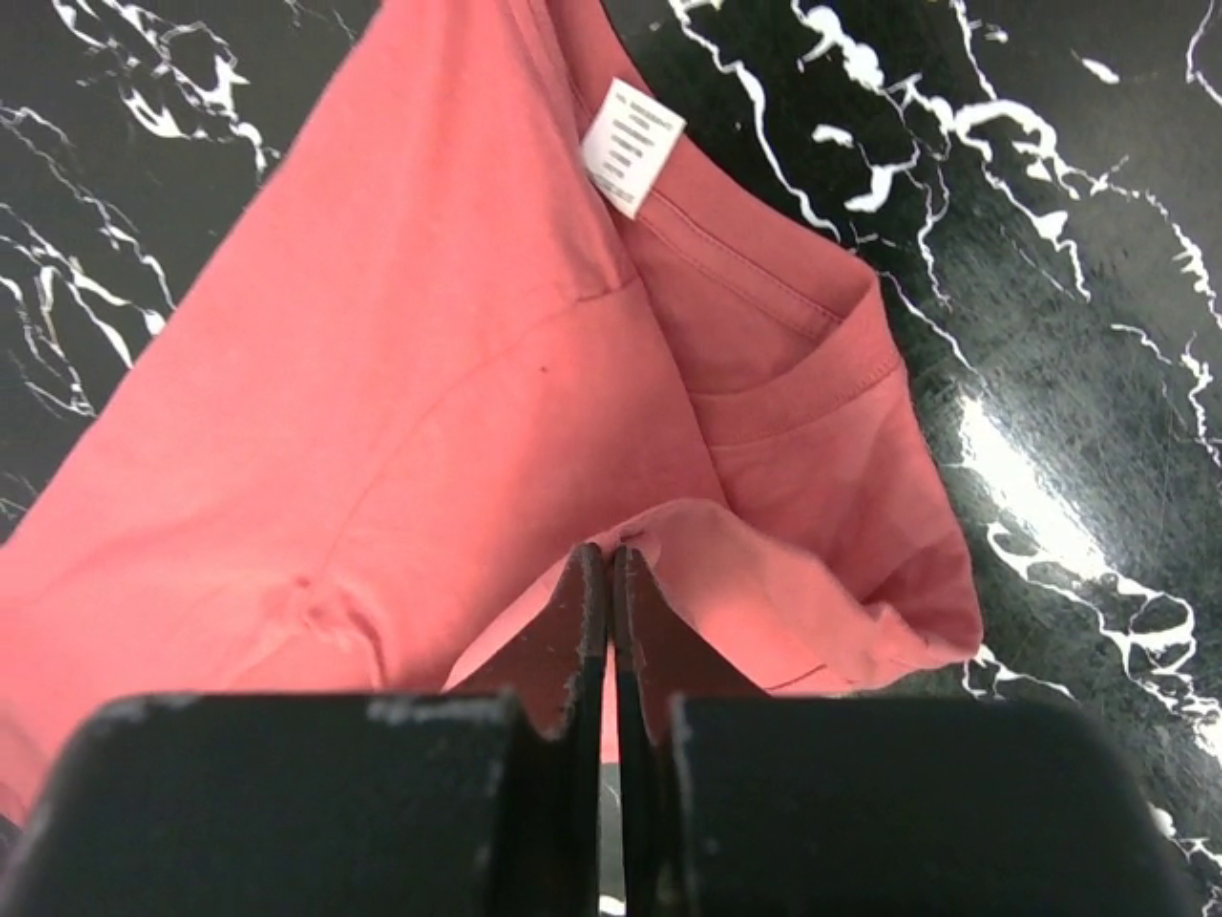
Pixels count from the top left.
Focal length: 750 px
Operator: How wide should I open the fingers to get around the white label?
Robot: 1.0 inches.
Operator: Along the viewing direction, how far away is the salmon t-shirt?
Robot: 11.2 inches.
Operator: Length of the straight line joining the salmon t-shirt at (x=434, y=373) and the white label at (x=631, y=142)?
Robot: 4.4 inches.
